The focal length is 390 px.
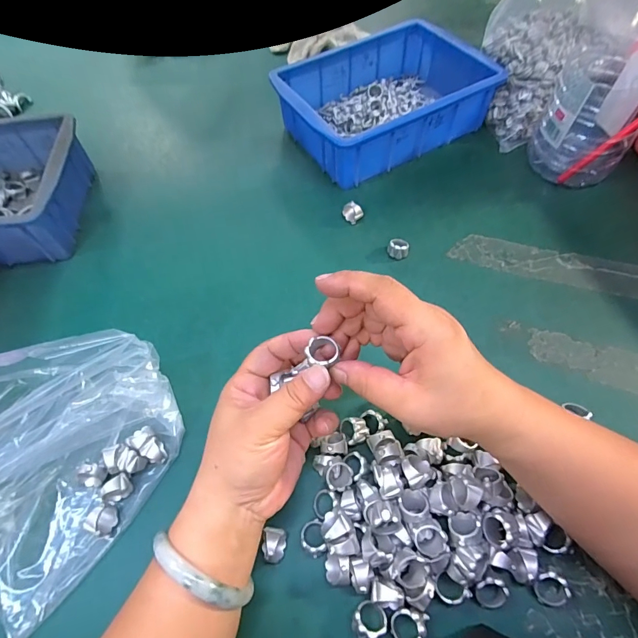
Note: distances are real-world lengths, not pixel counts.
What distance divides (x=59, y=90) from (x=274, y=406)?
0.684m

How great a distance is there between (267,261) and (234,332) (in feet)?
0.302

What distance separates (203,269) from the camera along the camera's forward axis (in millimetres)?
426

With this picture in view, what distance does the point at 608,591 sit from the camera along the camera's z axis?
26.5 centimetres

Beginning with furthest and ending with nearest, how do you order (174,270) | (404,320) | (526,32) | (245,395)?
(526,32)
(174,270)
(245,395)
(404,320)

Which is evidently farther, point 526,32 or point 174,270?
point 526,32

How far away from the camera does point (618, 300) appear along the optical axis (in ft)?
1.247

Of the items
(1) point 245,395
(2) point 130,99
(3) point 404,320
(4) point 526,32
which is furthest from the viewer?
(2) point 130,99

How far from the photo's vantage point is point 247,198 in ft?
1.565

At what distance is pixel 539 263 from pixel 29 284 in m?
0.542

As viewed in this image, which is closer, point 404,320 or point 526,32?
point 404,320

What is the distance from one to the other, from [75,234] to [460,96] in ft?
1.540

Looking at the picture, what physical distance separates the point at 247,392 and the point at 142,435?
0.124 metres

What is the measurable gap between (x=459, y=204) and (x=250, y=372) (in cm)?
33.3

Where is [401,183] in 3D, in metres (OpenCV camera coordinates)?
(0.099, -0.163, 0.473)

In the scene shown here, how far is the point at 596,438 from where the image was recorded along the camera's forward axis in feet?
0.746

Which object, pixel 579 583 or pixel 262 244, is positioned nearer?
pixel 579 583

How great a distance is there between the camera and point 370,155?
1.478 feet

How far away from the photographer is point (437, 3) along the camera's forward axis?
71.7 cm

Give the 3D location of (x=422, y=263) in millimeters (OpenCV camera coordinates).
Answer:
(109, -59, 414)

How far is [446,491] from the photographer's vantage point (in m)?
0.280

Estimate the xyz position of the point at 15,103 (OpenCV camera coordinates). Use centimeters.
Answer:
(-45.3, -32.1, 58.6)

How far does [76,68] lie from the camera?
65.2 cm
